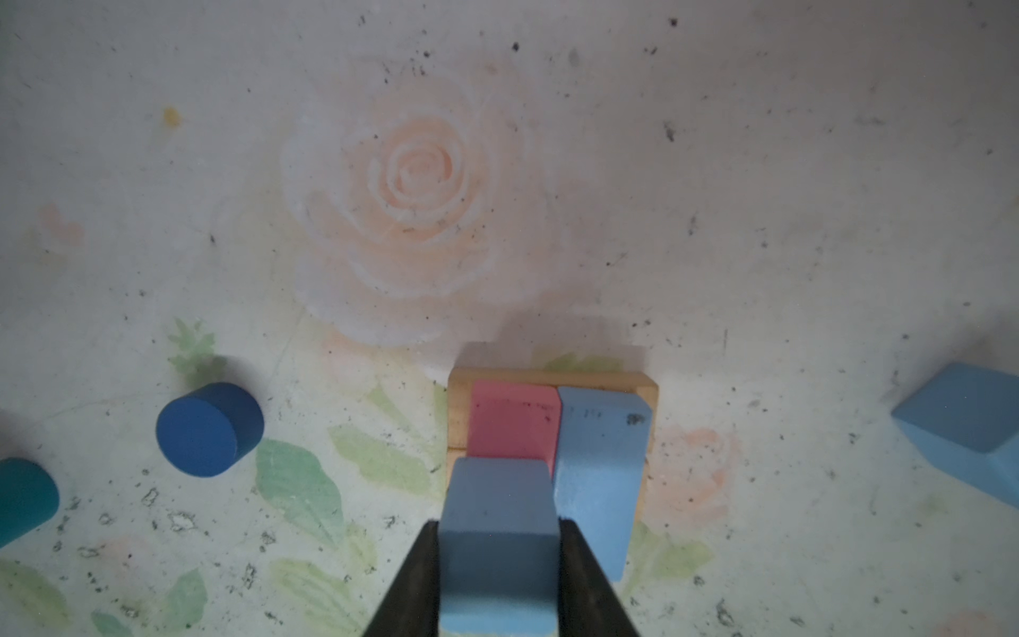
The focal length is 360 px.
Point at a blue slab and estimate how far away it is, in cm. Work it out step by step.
Pixel: (500, 523)
Edges: (439, 544), (559, 547)
Apparent span = sqrt((559 - 439)**2 + (547 - 544)**2) = 120 px
Actual span ~ 2.7 cm
Depth = focal length * actual span / apparent span = 360 * 2.7 / 120 = 8.1 cm
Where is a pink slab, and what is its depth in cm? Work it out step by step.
Pixel: (515, 412)
Edges: (469, 421), (558, 432)
Apparent span = sqrt((558 - 469)**2 + (432 - 421)**2) = 90 px
Actual span ~ 2.8 cm
Depth = focal length * actual span / apparent span = 360 * 2.8 / 90 = 11.2 cm
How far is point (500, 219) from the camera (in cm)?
12.9
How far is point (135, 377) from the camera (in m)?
0.142
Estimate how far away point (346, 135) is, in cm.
12.4
